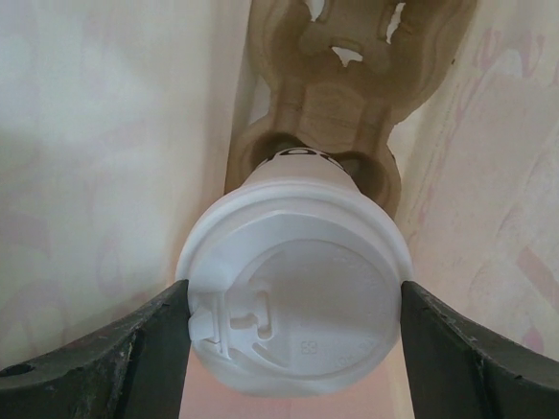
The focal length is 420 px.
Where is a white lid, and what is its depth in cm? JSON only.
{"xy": [293, 266], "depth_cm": 12.6}
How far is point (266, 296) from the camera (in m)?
0.13
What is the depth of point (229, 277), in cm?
12.7
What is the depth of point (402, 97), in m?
0.26
